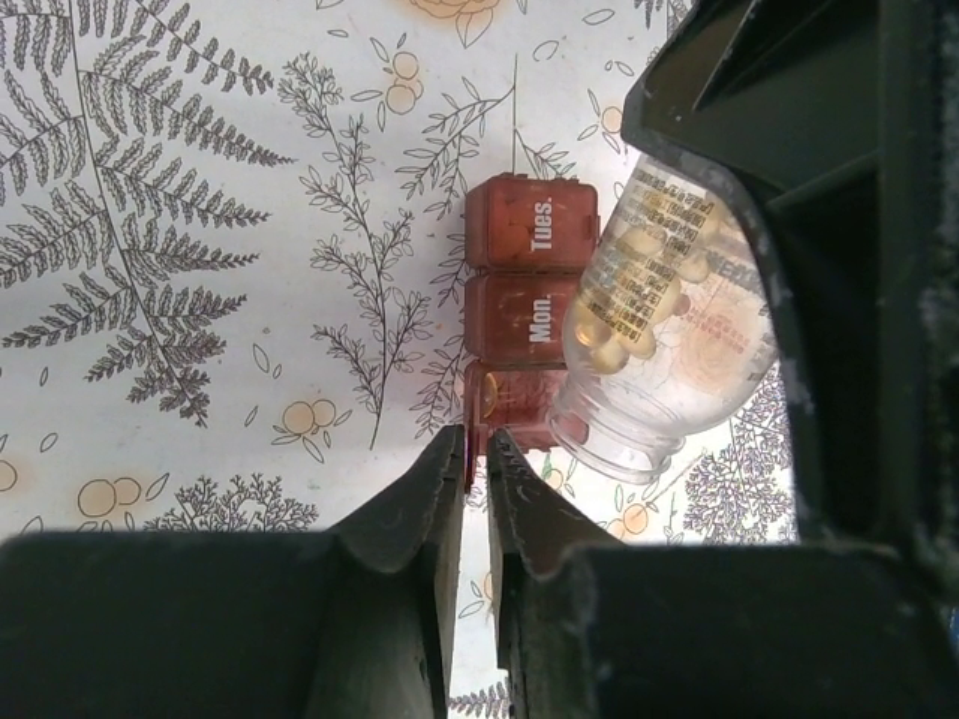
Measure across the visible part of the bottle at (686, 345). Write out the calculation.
True size ≈ 4.6 cm
Endpoints: (578, 291), (759, 382)
Size in the image = √((759 − 578)² + (382 − 291)²) = 203 px
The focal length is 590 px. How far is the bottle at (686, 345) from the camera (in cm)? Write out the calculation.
Distance from the camera = focal length × true size / size in the image = 590 × 4.6 / 203 = 13.4 cm
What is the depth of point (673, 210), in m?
0.12
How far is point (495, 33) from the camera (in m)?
0.19
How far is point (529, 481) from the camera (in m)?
0.10
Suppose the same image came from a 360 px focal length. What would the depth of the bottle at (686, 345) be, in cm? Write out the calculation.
Distance from the camera = focal length × true size / size in the image = 360 × 4.6 / 203 = 8.2 cm
